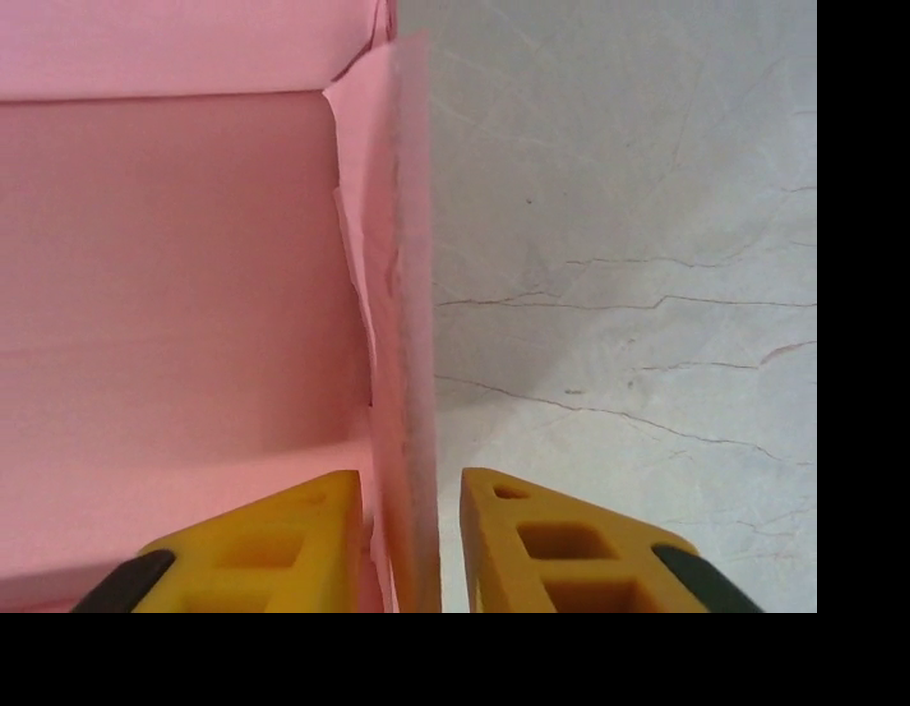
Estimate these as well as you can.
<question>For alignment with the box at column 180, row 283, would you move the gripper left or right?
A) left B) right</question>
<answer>A</answer>
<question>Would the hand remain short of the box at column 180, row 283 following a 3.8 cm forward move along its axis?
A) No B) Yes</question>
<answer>A</answer>
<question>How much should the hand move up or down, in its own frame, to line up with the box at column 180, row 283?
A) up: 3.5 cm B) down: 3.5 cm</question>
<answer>A</answer>
